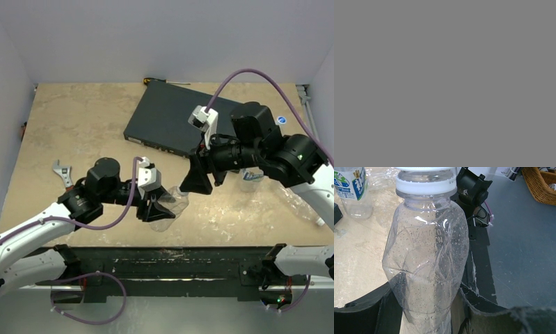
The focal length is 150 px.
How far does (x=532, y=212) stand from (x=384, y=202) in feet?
1.76

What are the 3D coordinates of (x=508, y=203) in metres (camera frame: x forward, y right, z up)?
(0.582, 0.239, 0.175)

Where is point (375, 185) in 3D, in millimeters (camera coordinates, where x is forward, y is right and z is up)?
(463, -223, 207)

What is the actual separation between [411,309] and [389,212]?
39.9 centimetres

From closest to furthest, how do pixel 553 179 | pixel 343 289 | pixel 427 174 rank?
pixel 427 174
pixel 343 289
pixel 553 179

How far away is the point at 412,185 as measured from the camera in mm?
70

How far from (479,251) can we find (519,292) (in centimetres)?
14.7

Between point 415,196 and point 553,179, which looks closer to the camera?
point 415,196

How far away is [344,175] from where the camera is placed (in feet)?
0.94

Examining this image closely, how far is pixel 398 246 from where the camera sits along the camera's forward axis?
0.275 ft

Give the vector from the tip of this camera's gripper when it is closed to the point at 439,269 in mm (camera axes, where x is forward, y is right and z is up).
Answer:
(-65, 14, 15)

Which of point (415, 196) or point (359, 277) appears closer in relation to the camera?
point (415, 196)

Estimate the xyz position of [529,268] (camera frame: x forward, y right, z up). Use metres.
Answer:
(0.448, 0.243, -0.052)

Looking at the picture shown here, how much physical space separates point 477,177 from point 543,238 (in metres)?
0.34

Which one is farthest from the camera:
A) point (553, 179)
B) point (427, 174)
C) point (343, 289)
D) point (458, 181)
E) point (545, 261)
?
point (553, 179)

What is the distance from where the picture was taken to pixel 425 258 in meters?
0.08

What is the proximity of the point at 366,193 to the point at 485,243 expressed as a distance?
350mm

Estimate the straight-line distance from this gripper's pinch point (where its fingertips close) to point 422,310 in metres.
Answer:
0.06

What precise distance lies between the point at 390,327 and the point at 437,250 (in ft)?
0.20

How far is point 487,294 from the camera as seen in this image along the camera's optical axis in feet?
1.23

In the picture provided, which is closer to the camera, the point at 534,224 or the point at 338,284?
the point at 338,284

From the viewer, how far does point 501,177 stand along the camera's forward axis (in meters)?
0.67

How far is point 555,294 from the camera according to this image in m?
0.42

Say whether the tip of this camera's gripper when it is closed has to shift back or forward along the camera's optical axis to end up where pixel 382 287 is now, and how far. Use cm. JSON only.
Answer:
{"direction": "back", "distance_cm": 4.8}

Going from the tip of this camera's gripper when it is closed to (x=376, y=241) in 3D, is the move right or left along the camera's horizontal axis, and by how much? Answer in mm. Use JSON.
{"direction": "left", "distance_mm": 161}

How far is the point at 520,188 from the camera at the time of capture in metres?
0.66

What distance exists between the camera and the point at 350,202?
0.34m
